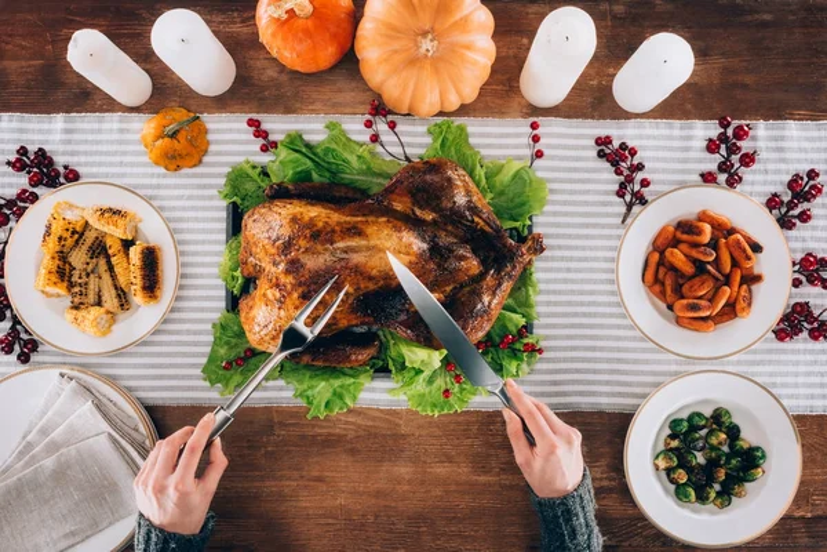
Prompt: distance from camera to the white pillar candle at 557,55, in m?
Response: Around 1.119 meters.

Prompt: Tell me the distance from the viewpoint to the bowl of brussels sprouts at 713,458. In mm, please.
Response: About 1212 millimeters.

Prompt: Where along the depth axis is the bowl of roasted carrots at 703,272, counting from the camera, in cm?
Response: That's 117.4 centimeters.

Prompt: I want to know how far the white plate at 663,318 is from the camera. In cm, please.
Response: The depth is 117.7 centimeters.

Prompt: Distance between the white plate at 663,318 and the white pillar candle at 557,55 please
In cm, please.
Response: ~34.7 centimeters

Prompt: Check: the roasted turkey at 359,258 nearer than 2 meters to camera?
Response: yes

